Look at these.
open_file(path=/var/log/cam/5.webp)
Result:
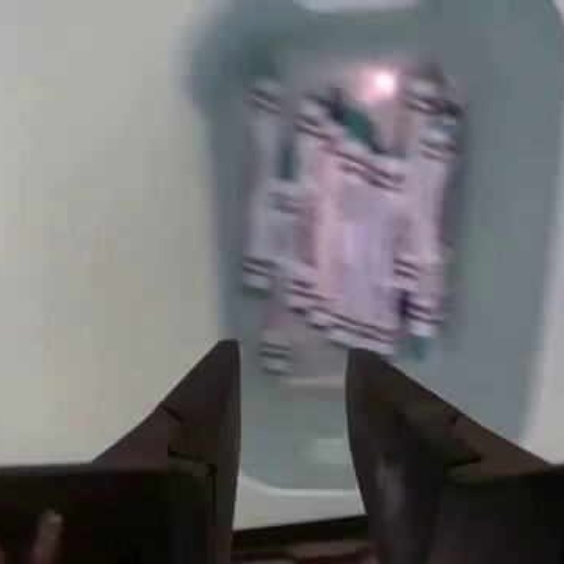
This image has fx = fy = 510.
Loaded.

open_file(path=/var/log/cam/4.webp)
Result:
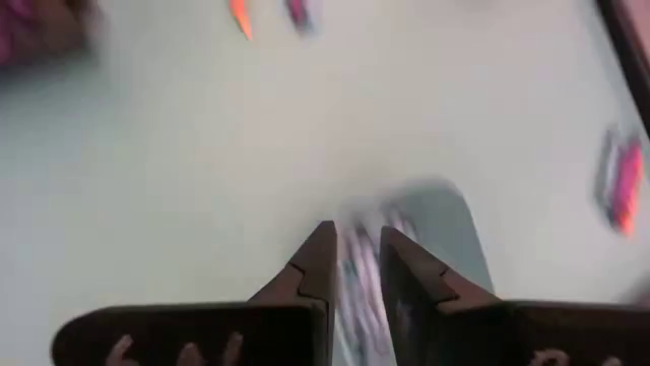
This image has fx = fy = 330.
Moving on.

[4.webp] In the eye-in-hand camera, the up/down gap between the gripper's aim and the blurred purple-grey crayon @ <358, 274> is 9 cm down.
